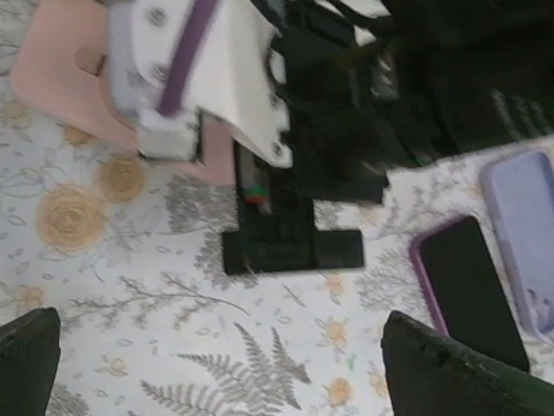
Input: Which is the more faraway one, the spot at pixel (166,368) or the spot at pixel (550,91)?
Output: the spot at pixel (166,368)
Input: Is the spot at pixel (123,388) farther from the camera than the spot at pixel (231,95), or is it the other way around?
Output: the spot at pixel (123,388)
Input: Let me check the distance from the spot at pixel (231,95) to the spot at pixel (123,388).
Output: about 21.6 centimetres
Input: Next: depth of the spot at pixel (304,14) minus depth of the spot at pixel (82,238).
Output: about -4.6 centimetres
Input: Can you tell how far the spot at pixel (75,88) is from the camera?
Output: about 33.0 centimetres
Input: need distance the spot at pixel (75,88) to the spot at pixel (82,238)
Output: about 9.1 centimetres
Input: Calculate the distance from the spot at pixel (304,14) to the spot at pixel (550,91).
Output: about 13.2 centimetres
